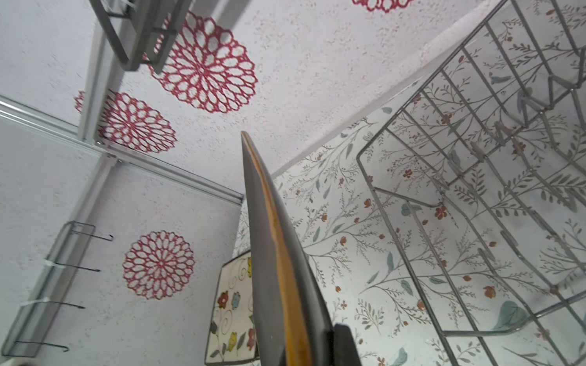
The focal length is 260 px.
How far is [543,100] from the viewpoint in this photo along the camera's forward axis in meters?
0.270

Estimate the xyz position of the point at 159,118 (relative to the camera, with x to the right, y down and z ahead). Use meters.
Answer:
(-0.311, -0.141, 0.667)

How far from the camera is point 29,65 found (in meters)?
0.573

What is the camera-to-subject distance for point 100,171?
72.1cm

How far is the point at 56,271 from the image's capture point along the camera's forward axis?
1.981ft

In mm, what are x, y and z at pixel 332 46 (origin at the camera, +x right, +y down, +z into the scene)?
(73, -225, 467)

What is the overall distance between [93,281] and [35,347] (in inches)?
5.32

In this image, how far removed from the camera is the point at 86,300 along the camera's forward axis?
24.98 inches

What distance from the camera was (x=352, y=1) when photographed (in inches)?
15.91

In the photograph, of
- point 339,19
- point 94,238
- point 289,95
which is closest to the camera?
point 339,19

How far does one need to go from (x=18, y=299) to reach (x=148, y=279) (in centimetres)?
22.3

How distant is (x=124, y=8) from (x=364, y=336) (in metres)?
0.559

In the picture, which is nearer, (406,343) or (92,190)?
(406,343)

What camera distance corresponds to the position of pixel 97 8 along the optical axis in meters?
0.403

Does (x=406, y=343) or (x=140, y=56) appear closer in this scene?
(x=406, y=343)

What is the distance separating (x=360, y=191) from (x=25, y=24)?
623 mm

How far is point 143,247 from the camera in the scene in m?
0.740
